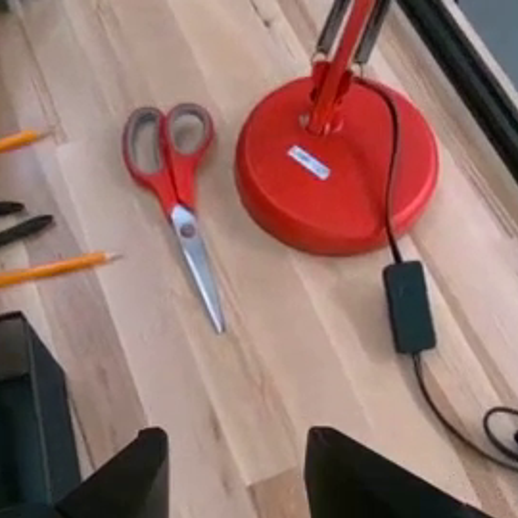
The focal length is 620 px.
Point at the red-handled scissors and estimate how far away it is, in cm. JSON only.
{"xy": [167, 137], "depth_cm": 47.3}
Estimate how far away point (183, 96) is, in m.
0.51
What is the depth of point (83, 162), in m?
0.48
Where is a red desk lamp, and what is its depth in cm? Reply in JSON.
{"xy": [321, 133], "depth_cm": 45.3}
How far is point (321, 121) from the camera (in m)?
0.43
